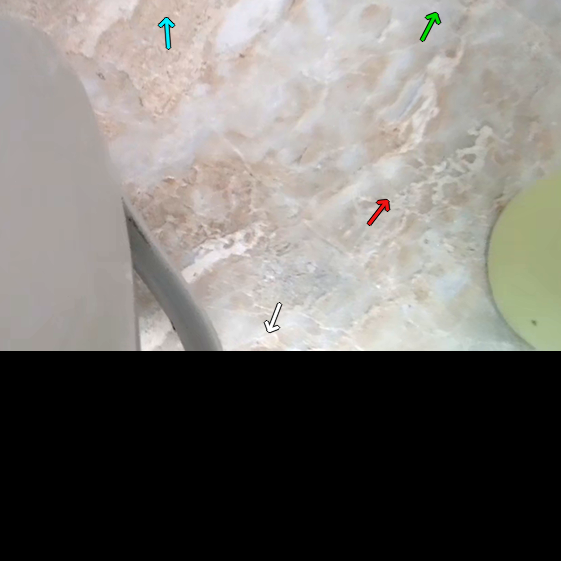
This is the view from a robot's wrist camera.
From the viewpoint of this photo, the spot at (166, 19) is 0.162 m away.
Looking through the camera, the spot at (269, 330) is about 0.160 m away.
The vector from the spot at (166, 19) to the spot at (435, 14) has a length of 0.098 m.
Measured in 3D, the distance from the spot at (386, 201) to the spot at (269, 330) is 0.060 m.
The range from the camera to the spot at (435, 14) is 0.198 m.
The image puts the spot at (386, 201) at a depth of 0.181 m.
